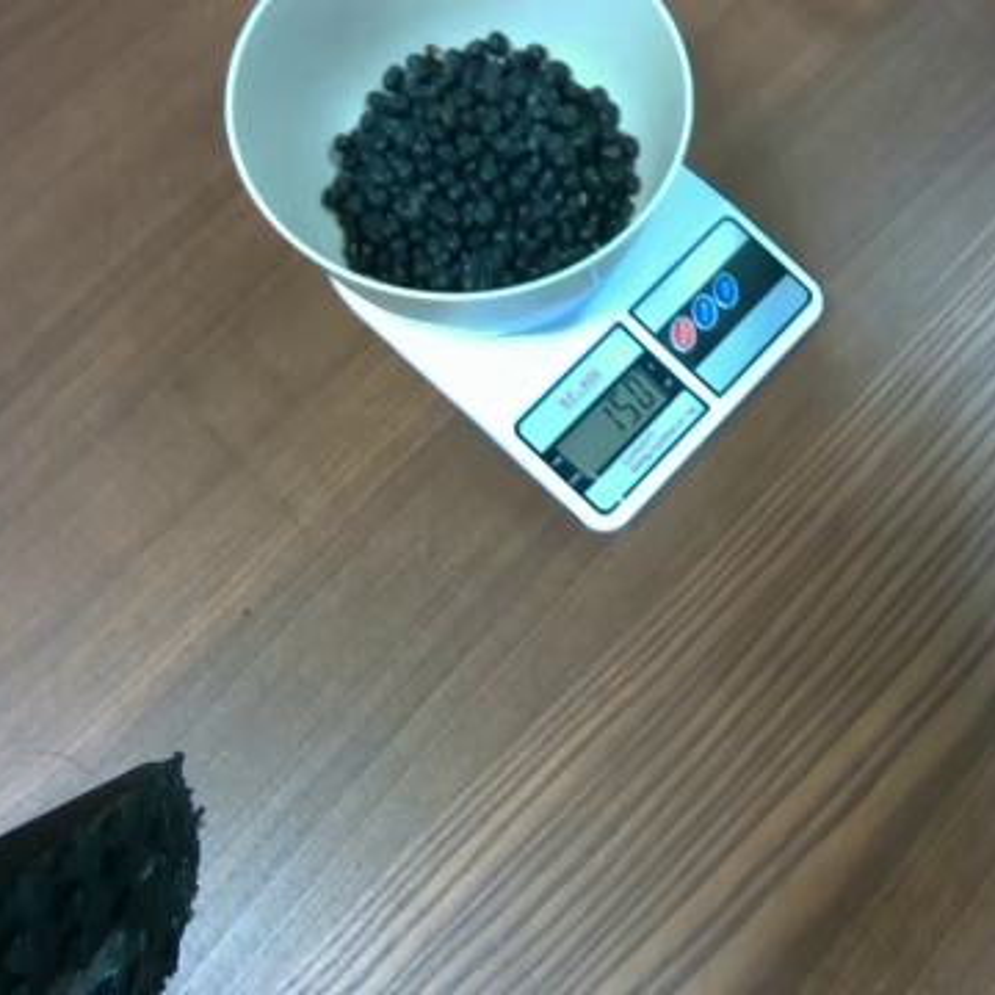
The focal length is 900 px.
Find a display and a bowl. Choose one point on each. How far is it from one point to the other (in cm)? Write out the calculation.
Display: at (609, 427), depth ≈ 38.1 cm
Bowl: at (319, 45), depth ≈ 34.9 cm
Difference across the image ≈ 18.5 cm
Depth difference = 38.1 − 34.9 = 3.2 cm
Total distance = √(difference across the image² + depth difference²) = √(18.5² + 3.2²) = 18.8 cm
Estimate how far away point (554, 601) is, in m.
0.382
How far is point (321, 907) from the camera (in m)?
0.349
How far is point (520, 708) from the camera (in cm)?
37.1
